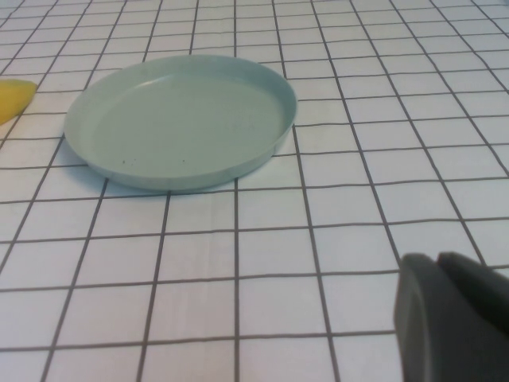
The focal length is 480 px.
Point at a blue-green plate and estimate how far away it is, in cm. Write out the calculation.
Location: (180, 116)
Edge pixels: (64, 134), (296, 113)
Span in pixels = sqrt((296 - 64)^2 + (134 - 113)^2) = 233 px
Real span ≈ 19.0 cm
Depth = focal length * real span / span in pixels = 480 * 19.0 / 233 = 39.1 cm
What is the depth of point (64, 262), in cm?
31.4
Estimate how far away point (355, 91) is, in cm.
46.4
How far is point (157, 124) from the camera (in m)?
0.423
